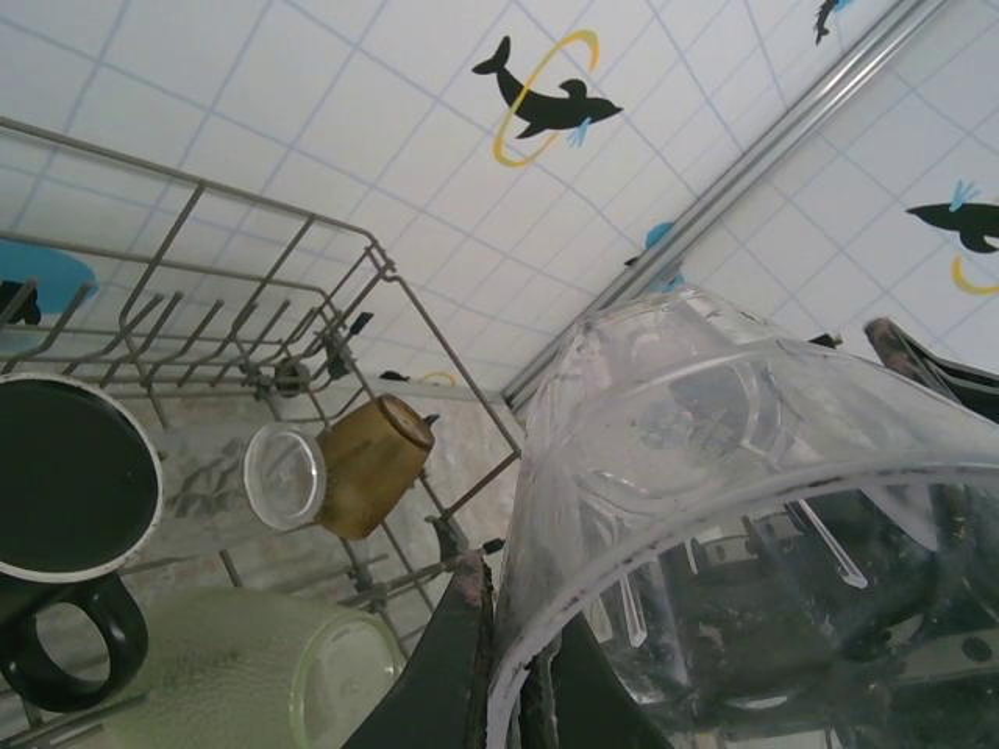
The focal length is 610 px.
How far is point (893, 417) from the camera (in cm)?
8.1
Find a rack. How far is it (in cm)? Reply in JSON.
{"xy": [172, 344], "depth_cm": 48.9}
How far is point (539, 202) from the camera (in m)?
0.629
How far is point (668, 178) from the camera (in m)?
0.714
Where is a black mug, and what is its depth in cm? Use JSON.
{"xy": [81, 476], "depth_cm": 22.4}
